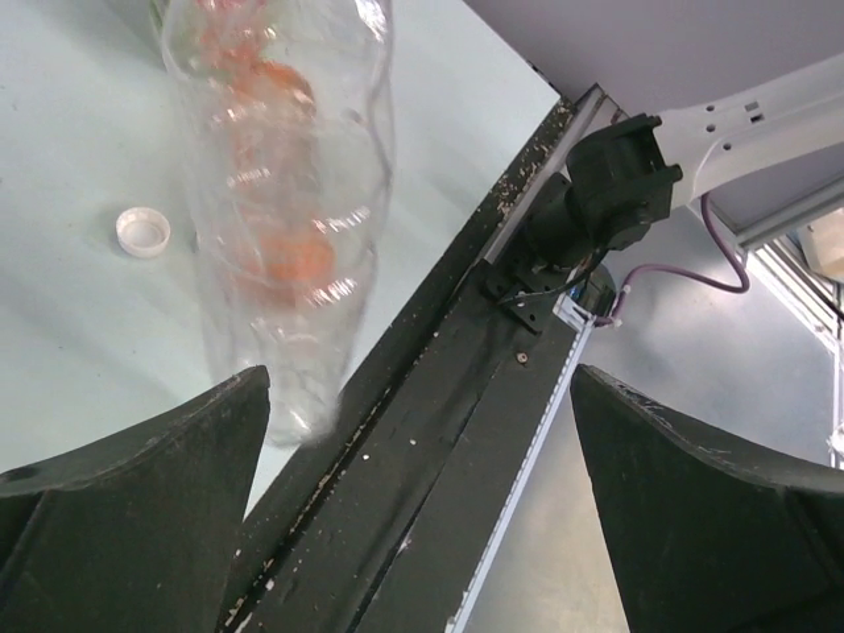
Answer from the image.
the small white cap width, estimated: 32 mm.
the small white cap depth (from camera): 343 mm.
